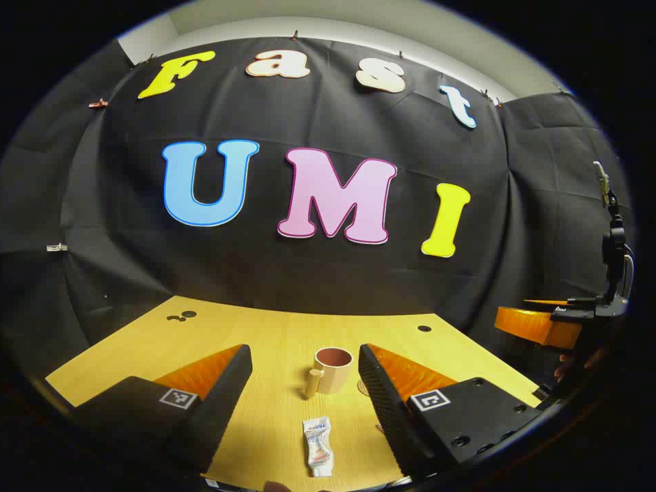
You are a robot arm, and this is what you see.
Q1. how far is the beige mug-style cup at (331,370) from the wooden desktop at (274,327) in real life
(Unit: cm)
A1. 33.5 cm

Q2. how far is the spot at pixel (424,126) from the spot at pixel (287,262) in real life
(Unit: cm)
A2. 74.6 cm

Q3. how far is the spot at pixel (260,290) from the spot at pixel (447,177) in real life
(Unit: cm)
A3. 83.3 cm

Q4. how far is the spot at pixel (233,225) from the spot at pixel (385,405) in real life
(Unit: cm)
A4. 69.0 cm

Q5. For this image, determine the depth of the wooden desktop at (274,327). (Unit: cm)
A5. 62.3 cm

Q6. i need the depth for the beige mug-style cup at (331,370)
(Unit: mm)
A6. 338 mm

